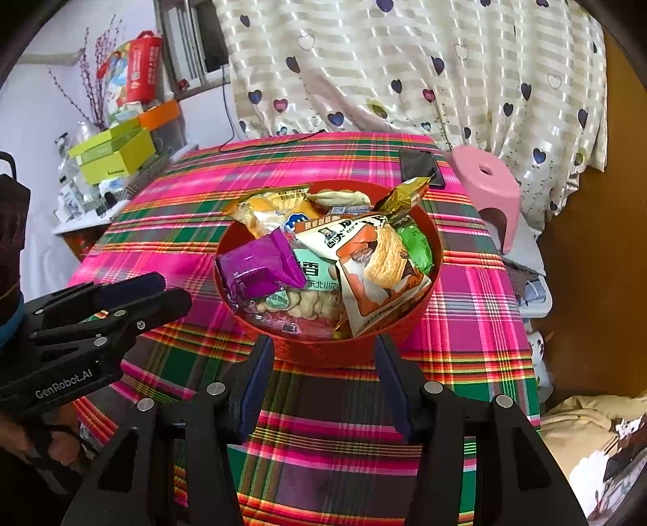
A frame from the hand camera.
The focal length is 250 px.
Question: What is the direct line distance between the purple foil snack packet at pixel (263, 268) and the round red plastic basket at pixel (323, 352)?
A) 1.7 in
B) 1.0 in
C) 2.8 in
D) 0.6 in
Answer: C) 2.8 in

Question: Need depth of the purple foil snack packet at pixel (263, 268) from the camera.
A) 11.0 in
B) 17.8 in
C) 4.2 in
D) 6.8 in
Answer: D) 6.8 in

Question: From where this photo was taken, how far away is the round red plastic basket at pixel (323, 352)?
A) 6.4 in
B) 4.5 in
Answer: A) 6.4 in

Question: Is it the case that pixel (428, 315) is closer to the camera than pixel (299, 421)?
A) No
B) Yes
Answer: A) No

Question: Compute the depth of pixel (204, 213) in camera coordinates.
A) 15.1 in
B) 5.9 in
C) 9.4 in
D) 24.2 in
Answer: A) 15.1 in

